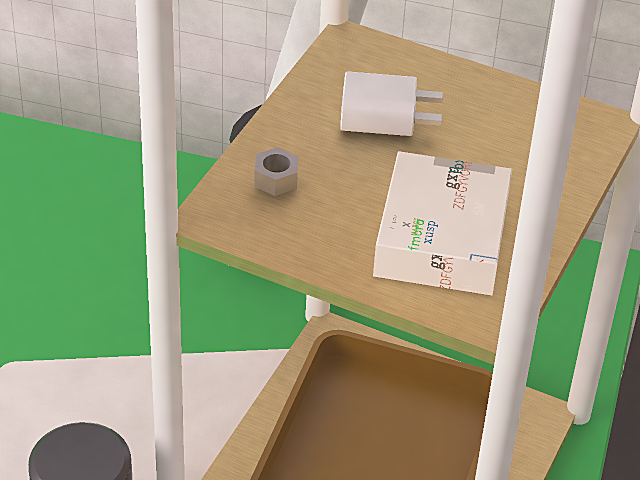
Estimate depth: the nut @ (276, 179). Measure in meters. 1.010
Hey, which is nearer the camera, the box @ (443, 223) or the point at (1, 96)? box @ (443, 223)
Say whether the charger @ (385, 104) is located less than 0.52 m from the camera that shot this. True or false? False.
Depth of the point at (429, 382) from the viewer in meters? 1.294
